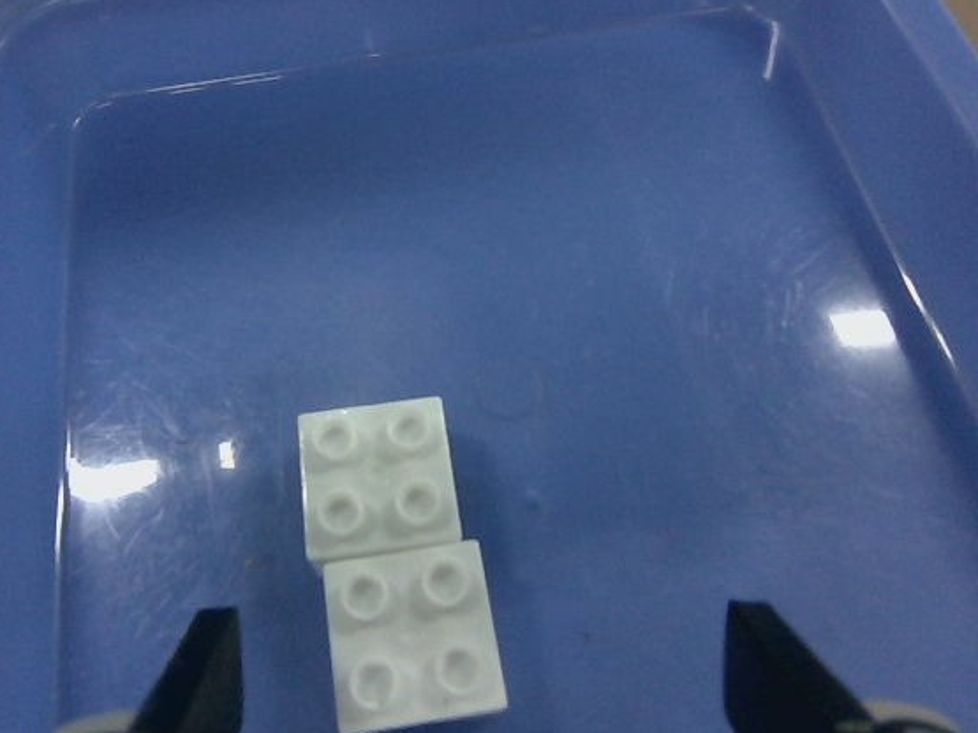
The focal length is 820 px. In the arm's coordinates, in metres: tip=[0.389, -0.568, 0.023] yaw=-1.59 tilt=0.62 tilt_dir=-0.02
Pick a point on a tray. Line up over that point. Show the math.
Tray: pixel (615, 182)
Where the gripper would land: (478, 626)
Gap right in the picture ≈ 0.046 m
Gap up in the picture ≈ 0.120 m
Picture right, in the arm's axes = (cos(yaw), sin(yaw)) = (cos(-1.59), sin(-1.59)) = (-0.019, -1.000)
Picture up, in the arm's axes = (-sin(yaw), cos(yaw)) = (1.000, -0.019)
Move = gap right * picture right + gap up * picture up = 0.046 * (-0.019, -1.000) + 0.120 * (1.000, -0.019) = (0.119, -0.048) m
New position = tip + move = (0.389, -0.568) + (0.119, -0.048) = (0.508, -0.616) m
Distance to move = sqrt(0.119^2 + (-0.048)^2) = 0.128 m
Lined up before moving (within 0.02 m)? 0.128 >= 0.02, so no
